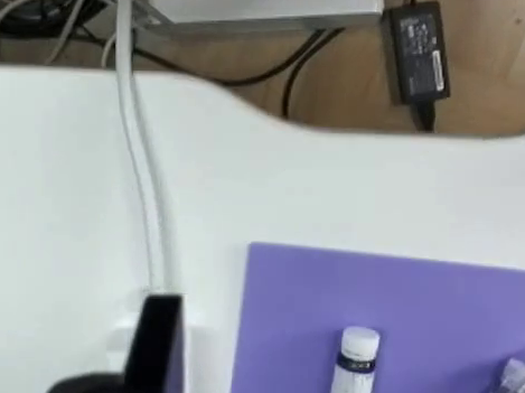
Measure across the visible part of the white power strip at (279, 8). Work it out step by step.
True span ≈ 28.5 cm
Opposite edges: (163, 15), (383, 3)
Span in pixels = √((383 - 163)² + (15 - 3)²) = 220 px
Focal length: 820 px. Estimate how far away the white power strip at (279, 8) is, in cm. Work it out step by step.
Depth = focal length × true span / span in pixels = 820 × 28.5 / 220 = 106.2 cm
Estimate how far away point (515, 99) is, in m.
1.162
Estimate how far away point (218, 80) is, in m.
1.159
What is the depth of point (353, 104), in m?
1.171
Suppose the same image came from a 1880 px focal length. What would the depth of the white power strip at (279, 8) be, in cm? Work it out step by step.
Depth = focal length × true span / span in pixels = 1880 × 28.5 / 220 = 243.5 cm
